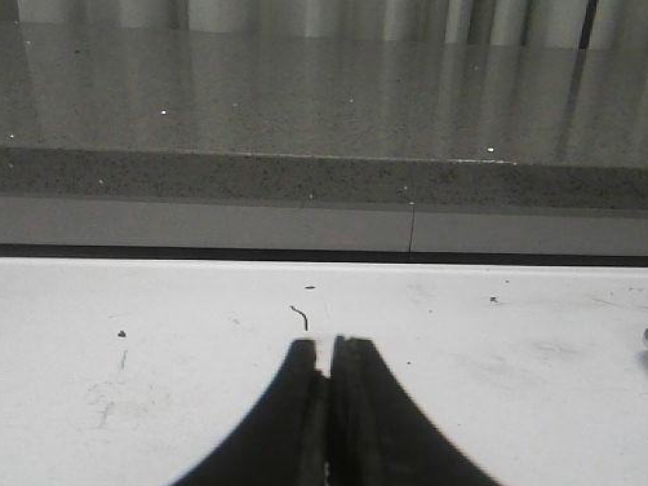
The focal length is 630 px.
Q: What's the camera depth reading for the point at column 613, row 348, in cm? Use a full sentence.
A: In camera coordinates, the point at column 613, row 348 has a depth of 44.7 cm.
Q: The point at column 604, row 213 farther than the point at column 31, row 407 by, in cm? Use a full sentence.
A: In this image, the point at column 604, row 213 is behind the point at column 31, row 407 by roughly 17.0 cm.
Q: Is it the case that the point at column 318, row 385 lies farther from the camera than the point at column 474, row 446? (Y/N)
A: N
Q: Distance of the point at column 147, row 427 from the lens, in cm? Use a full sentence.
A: The point at column 147, row 427 has a depth from the camera of 35.9 cm.
